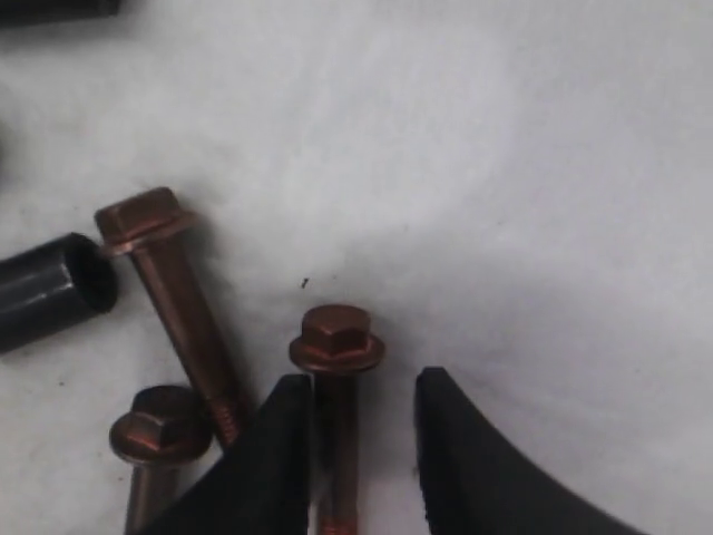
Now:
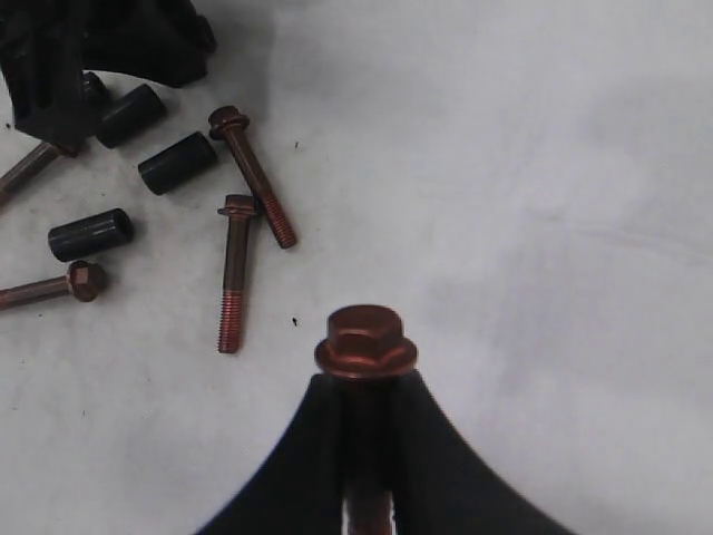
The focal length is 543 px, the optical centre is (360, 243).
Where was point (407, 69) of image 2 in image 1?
[577, 151]
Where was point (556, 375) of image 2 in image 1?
out of view
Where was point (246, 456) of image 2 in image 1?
out of view
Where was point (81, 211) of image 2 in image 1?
out of view
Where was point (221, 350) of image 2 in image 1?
out of view
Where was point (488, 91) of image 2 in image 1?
out of view
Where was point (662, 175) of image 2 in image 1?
out of view
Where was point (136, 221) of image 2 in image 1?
out of view
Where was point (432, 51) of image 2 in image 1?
[640, 120]
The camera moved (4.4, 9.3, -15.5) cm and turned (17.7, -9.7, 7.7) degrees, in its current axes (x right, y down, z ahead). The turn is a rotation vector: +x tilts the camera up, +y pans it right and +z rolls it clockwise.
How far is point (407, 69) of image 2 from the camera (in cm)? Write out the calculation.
In image 1: (577, 151)
Lens distortion: small
Corrected for the turn = (577, 151) rotated by (-17.7, 9.7, -7.7) degrees = (685, 282)
Disparity in x = 685 - 407 = 278 px
Pixels from centre = 685 - 360 = 325 px
Depth = (focal length × move right - pixels from centre × move ahead) / disparity = (543 × 4.4 - 325 × (-15.5)) / 278 = (2389.2 - (-5037.5)) / 278 = 7426.7 / 278 = 26.7 cm
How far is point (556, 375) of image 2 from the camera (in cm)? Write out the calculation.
In image 1: out of view, so can't triangulate
Depth ≈ 24.0 cm
